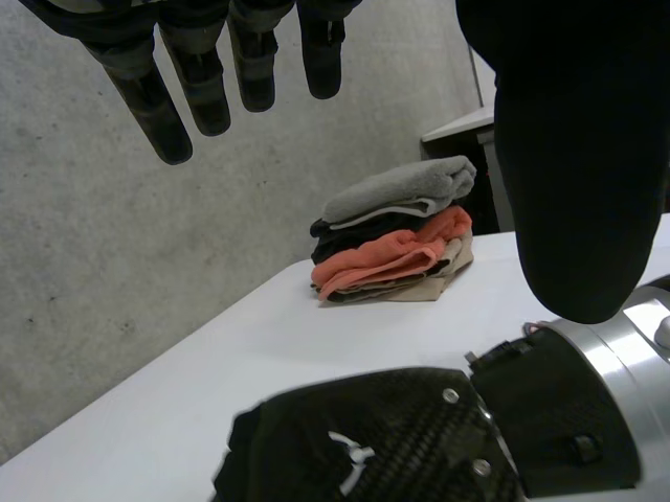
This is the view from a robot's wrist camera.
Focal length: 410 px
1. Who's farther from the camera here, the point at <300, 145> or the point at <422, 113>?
point at <422, 113>
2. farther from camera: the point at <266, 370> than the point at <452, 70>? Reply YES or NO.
NO
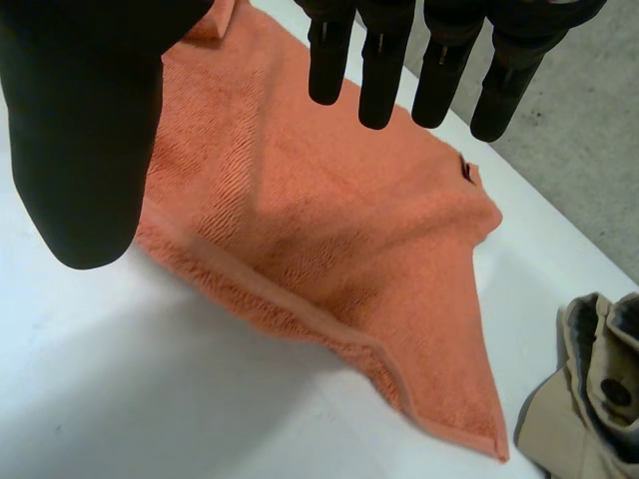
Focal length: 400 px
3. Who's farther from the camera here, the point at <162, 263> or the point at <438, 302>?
point at <438, 302>
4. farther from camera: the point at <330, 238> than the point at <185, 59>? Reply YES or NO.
NO
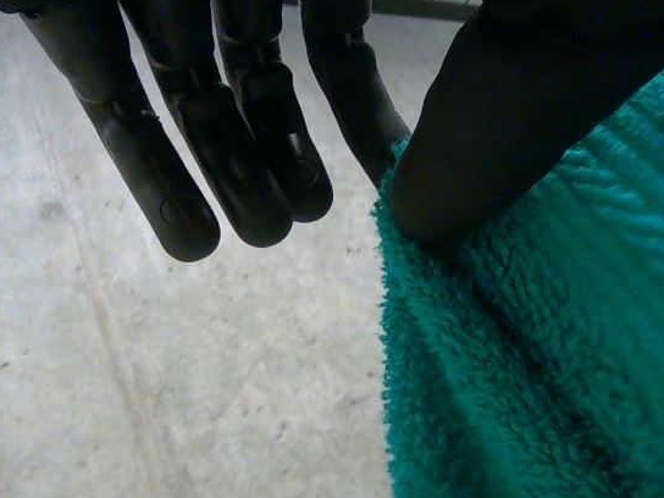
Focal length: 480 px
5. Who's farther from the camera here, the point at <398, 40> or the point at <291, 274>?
point at <398, 40>
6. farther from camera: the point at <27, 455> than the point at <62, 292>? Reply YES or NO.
NO
